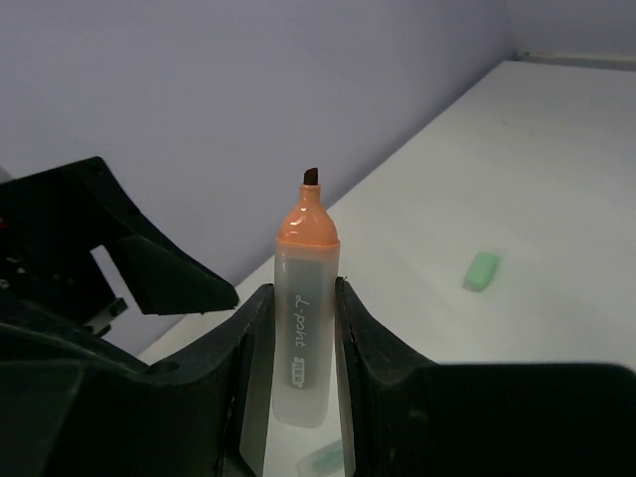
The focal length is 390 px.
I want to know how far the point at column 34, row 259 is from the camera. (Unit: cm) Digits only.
17.8
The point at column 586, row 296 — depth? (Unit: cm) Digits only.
35.5
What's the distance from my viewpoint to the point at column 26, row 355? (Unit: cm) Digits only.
16.3
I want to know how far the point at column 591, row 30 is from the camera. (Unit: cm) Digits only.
55.6
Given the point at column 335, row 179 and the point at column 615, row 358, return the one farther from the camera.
point at column 335, row 179
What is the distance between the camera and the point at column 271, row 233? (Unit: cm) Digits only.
67.0
